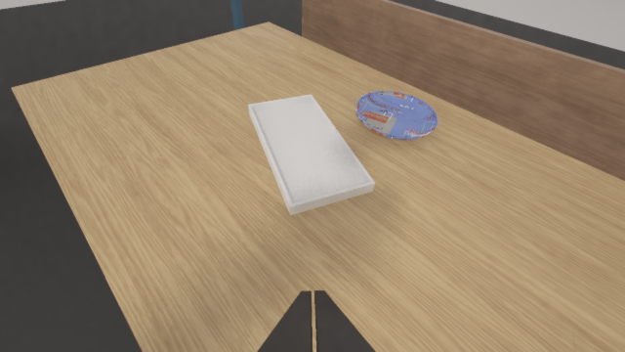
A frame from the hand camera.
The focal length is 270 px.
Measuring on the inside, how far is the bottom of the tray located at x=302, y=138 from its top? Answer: 0.014 metres
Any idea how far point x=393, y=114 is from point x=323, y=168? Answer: 0.218 metres
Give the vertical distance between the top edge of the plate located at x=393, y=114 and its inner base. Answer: 0.016 metres
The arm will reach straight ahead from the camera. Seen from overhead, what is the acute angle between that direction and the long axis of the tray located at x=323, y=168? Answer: 25 deg
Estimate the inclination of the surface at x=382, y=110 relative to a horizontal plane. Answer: 0 deg
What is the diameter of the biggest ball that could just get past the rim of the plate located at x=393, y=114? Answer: 0.154 metres
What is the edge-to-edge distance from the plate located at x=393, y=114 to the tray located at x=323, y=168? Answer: 0.056 metres
